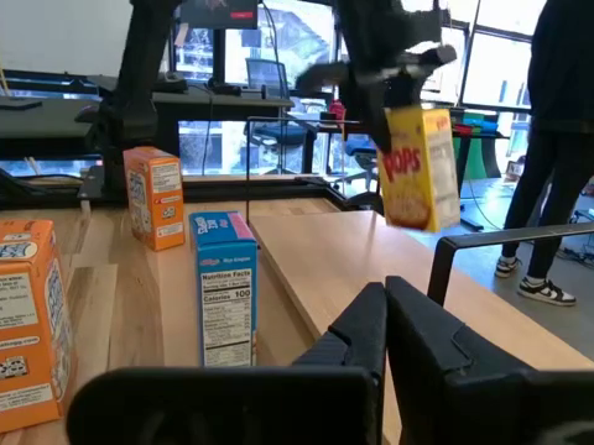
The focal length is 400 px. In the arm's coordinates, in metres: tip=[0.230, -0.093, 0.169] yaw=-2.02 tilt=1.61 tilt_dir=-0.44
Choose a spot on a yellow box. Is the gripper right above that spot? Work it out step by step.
Yellow box: at (417, 167)
Spot straight below the gripper: below the image
Gap right in the image ≈ 0.060 m
Gap up in the image ≈ 0.301 m
Image right, in the arm's axes = (cos(yaw), sin(yaw)) = (cos(-2.02), sin(-2.02)) = (-0.434, -0.901)
Image up, in the arm's axes = (-sin(yaw), cos(yaw)) = (0.901, -0.434)
Move = gap right × image right + gap up × image up = 0.060 × (-0.434, -0.901) + 0.301 × (0.901, -0.434) = (0.245, -0.185) m
New position = tip + move = (0.230, -0.093) + (0.245, -0.185) = (0.475, -0.278) m
Distance to move = √(0.245² + (-0.185)²) = 0.307 m
Lined up (within 0.02 m)? 0.307 ≥ 0.02, so no
